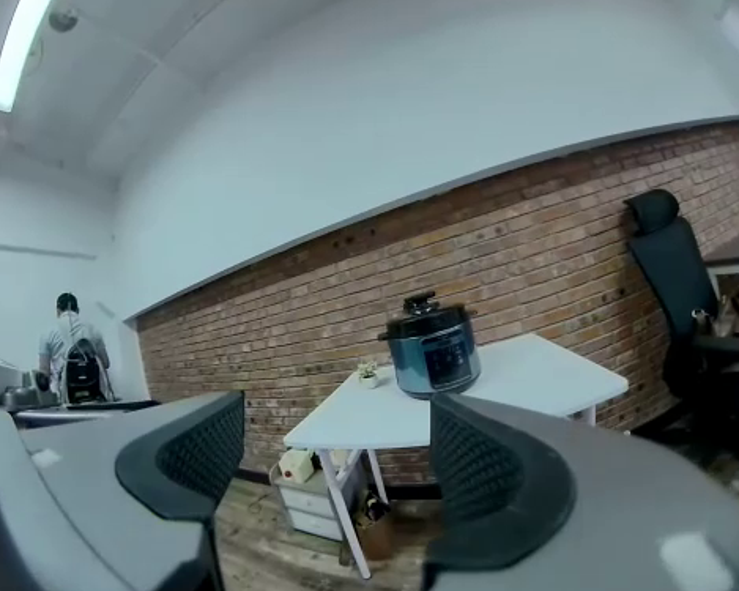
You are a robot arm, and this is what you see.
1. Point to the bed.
bed not found
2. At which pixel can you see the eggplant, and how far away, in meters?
no eggplant visible
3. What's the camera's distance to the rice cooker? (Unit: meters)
0.590 m
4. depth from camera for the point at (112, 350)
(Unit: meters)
1.514 m
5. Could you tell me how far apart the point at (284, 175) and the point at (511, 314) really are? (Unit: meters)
1.231 m
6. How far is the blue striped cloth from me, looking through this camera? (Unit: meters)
can't see any blue striped cloth
